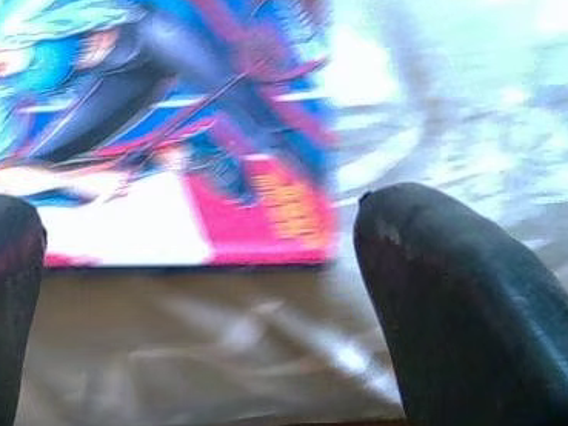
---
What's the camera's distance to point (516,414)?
2.5 inches

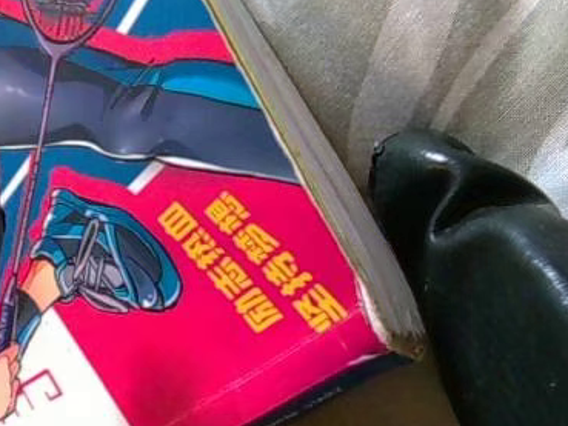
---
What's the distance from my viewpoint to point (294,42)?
4.7 inches

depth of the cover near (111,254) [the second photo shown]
4.3 inches

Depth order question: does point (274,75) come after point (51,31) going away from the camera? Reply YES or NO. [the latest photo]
NO

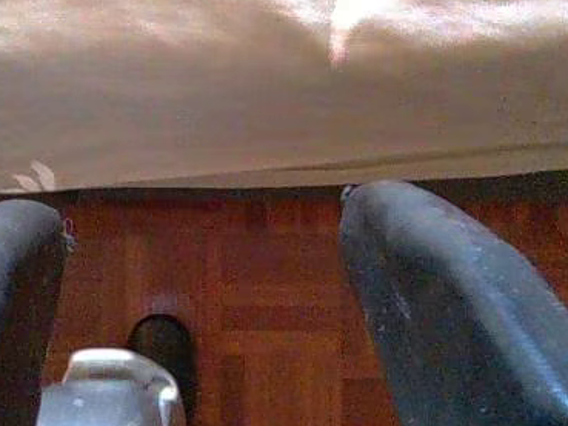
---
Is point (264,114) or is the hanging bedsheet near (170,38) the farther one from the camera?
point (264,114)

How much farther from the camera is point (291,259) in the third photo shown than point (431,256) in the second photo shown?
22.8 inches

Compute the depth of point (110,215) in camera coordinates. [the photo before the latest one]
4.3 inches

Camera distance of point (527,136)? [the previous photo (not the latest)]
3.8 inches

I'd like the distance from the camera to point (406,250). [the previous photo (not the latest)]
3.4 inches

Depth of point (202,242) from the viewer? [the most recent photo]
25.8 inches

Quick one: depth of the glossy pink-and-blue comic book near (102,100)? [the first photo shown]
10.4 inches

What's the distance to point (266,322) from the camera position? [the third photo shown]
26.0 inches

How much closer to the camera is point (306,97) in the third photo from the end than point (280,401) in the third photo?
15.3 inches

